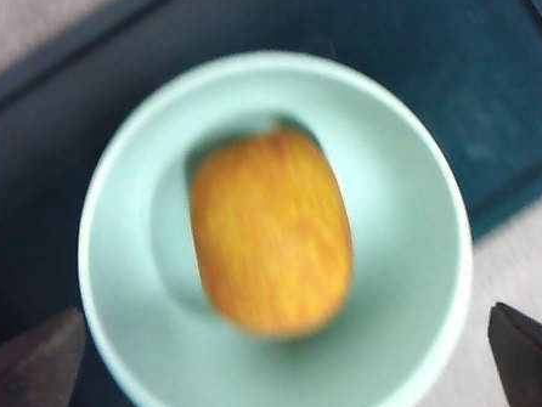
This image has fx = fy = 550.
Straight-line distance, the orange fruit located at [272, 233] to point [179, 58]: 9.2 cm.
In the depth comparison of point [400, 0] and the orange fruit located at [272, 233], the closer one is the orange fruit located at [272, 233].
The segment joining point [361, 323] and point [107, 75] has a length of 14.3 cm.
